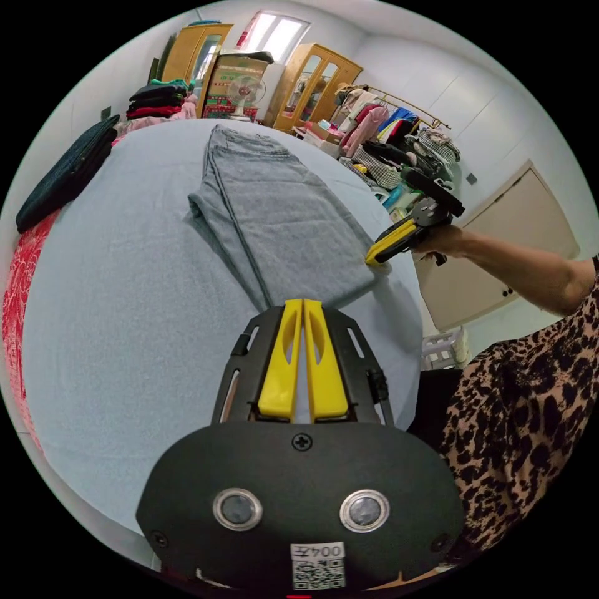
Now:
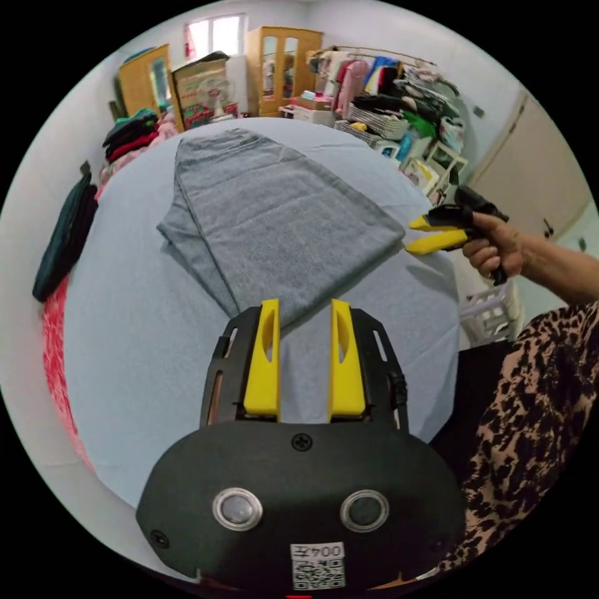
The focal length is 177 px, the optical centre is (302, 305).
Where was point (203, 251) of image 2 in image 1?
[233, 236]
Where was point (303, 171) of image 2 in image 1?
[322, 198]
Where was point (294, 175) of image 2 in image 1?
[316, 199]
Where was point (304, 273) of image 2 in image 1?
[321, 281]
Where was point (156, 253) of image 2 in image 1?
[176, 221]
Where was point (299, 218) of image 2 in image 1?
[318, 237]
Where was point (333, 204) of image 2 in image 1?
[343, 233]
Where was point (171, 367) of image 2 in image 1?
[178, 340]
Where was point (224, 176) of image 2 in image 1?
[257, 177]
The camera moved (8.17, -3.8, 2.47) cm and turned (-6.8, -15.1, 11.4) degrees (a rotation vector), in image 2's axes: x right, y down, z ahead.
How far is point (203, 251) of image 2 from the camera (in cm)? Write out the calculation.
Same point in image 1: (233, 236)
Lens distortion: too large to triangulate
Estimated depth ≈ 21.9 cm
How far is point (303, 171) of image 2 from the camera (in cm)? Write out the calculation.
Same point in image 1: (322, 198)
Lens distortion: too large to triangulate
Estimated depth ≈ 29.1 cm
